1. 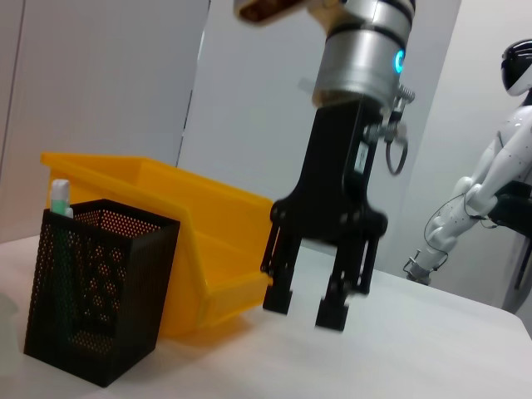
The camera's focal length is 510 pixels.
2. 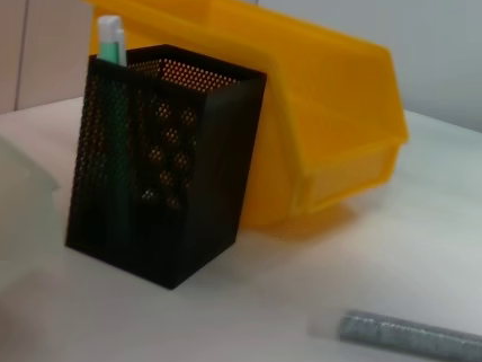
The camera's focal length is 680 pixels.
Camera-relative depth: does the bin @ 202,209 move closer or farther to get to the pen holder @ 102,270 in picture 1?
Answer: Closer.
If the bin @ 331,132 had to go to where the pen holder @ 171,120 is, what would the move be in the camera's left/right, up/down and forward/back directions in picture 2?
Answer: Left by 8.0 cm, up by 1.5 cm, back by 18.7 cm.
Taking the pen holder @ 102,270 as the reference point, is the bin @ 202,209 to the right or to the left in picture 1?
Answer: Right.
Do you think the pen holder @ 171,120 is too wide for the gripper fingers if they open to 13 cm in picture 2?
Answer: No.
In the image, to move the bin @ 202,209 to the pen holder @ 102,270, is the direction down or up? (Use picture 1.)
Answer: Down.
